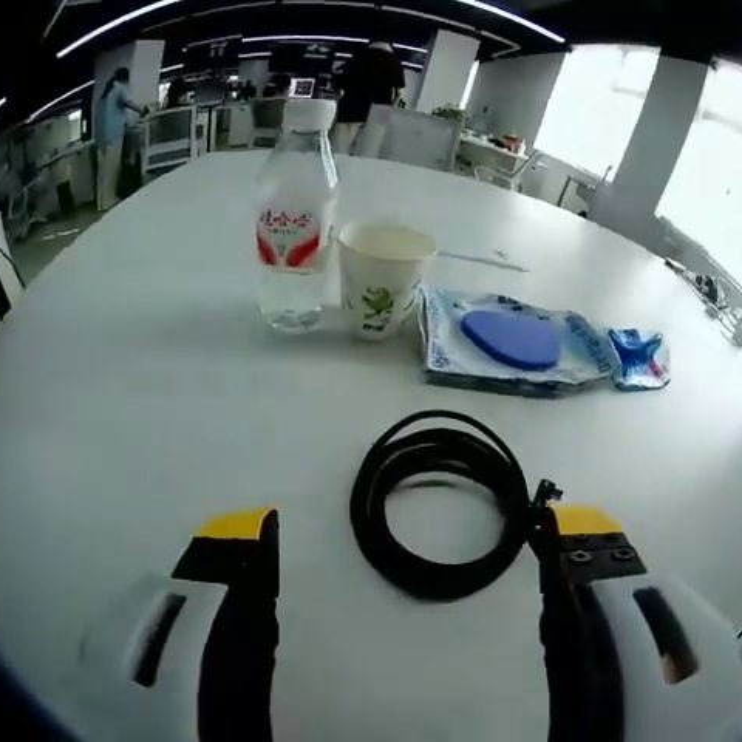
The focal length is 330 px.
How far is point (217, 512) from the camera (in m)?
0.143
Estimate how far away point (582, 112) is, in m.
2.512
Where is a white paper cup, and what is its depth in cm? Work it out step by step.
Position in the image: (376, 285)
Endpoints: (342, 281), (421, 281)
Size in pixels = 421 - 342 = 79 px
Physical size ≈ 5.6 cm
Distance from the camera = focal length · physical size / size in pixels = 330 · 5.6 / 79 = 23.4 cm
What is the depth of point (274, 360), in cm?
22.8
